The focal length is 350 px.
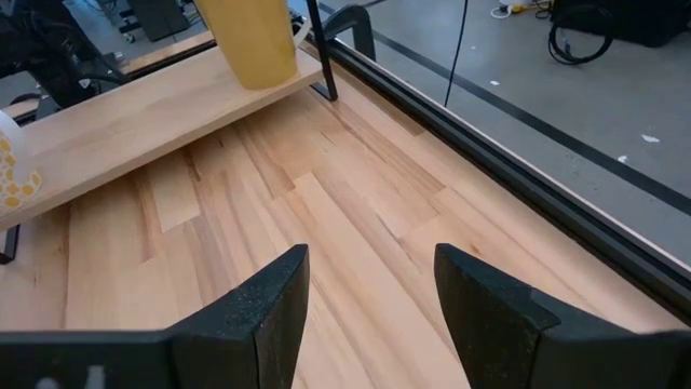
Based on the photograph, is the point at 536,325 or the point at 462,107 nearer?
the point at 536,325

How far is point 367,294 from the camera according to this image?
10.60 inches

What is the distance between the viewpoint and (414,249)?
28.9 centimetres

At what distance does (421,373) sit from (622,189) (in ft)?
4.557

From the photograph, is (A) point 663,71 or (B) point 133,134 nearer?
(B) point 133,134

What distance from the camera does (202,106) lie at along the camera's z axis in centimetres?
41.3

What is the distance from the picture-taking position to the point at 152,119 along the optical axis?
16.21 inches

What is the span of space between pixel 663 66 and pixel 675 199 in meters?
0.891

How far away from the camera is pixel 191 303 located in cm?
29.0

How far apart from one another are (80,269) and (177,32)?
3.194 metres

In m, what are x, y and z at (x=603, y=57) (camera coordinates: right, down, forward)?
(1.346, -0.714, 1.792)

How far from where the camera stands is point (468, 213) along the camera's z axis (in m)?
0.304

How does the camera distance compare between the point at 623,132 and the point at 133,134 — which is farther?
the point at 623,132

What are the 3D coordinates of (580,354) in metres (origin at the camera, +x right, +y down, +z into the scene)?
(0.034, 0.023, 0.050)

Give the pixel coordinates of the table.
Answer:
[367, 259]

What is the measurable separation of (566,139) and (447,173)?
139.0 cm

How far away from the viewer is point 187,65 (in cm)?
49.4

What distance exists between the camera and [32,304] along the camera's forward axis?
12.50 inches
